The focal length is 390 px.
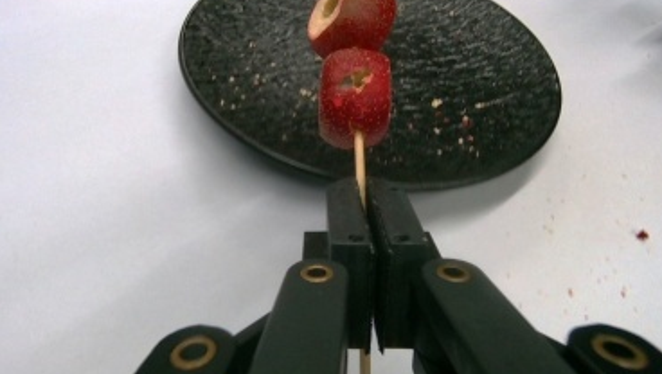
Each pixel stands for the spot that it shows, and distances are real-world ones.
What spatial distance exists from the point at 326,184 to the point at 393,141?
0.128 feet

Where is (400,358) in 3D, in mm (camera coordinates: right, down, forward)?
(24, 60, 137)

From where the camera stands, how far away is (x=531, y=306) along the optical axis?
0.159 meters

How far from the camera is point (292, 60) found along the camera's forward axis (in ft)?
0.725

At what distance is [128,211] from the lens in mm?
162

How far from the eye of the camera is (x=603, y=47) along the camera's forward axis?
292mm

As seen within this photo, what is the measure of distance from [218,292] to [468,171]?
11.5 cm

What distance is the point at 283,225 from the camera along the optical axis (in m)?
0.167

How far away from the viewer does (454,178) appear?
16.6cm

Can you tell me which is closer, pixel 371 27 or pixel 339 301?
pixel 339 301

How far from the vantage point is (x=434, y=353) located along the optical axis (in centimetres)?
7.0

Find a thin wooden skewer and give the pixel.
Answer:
(358,157)

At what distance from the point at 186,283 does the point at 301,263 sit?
9.0cm

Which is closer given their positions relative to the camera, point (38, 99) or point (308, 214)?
point (308, 214)

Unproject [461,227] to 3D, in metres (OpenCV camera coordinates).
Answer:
(0.059, 0.018, 0.179)

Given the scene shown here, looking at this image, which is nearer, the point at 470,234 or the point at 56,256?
the point at 56,256

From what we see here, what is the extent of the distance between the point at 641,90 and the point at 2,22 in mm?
406

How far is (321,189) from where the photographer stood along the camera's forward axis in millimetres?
181
